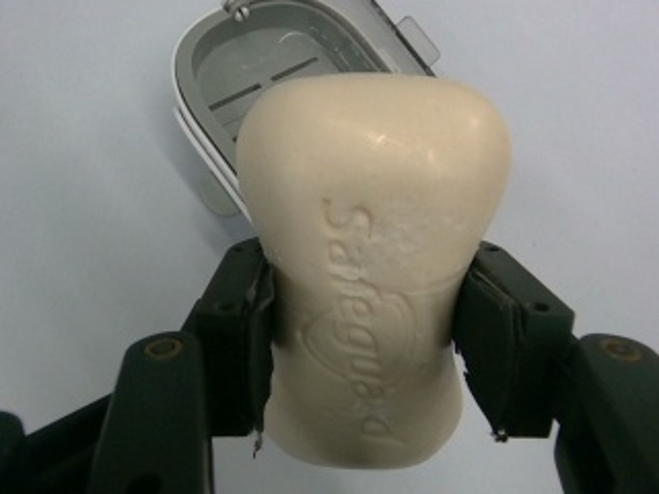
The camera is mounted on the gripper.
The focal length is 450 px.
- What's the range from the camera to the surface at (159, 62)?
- 8.6 inches
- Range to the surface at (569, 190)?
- 9.1 inches
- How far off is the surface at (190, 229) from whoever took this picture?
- 8.2 inches
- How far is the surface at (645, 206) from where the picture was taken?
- 9.2 inches
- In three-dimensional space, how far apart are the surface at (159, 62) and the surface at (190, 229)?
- 3.4 inches
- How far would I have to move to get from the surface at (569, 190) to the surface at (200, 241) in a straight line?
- 7.3 inches
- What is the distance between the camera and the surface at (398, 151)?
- 2.8 inches
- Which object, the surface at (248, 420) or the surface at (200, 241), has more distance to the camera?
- the surface at (200, 241)
